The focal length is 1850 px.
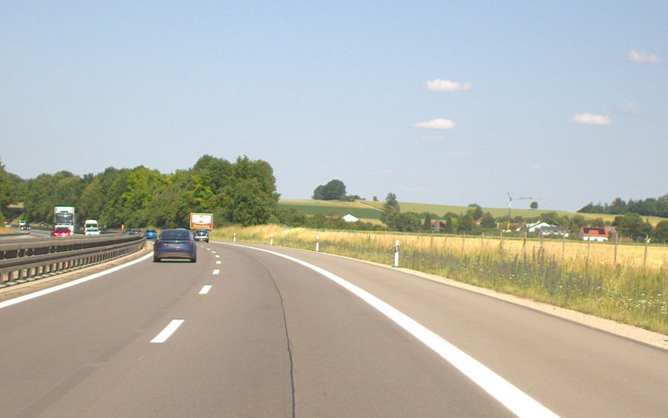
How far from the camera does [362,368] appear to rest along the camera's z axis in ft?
62.8

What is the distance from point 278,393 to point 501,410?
7.22ft

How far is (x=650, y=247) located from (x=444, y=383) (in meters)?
29.8

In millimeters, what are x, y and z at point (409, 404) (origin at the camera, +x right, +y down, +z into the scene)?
(637, 1632, 15609)

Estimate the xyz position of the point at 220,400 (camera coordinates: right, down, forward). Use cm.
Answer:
(-97, 163, 1590)

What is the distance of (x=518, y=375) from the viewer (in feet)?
61.3

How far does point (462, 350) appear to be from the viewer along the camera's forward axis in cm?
2204

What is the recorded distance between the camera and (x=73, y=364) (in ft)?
63.9

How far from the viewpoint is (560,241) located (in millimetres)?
56300

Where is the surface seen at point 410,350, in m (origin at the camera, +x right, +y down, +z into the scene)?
(0.92, 1.67, 22.08)

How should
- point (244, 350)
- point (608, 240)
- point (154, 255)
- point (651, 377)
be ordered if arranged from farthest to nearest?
point (154, 255) → point (608, 240) → point (244, 350) → point (651, 377)

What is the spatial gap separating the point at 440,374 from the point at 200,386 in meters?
2.87

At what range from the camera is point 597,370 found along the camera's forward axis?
19.3 metres

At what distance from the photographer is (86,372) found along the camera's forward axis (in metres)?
18.8

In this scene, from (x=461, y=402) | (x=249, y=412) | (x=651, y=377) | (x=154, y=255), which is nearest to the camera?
(x=249, y=412)

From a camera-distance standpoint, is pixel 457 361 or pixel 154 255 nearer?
pixel 457 361

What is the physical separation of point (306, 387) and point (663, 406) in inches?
137

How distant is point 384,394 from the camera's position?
16389 mm

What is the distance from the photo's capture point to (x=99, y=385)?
17.1 m

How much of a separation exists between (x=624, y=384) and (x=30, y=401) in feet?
19.0

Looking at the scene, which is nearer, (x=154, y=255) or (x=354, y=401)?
(x=354, y=401)

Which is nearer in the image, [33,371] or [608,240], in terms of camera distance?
[33,371]

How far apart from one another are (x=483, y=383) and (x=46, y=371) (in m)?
4.40
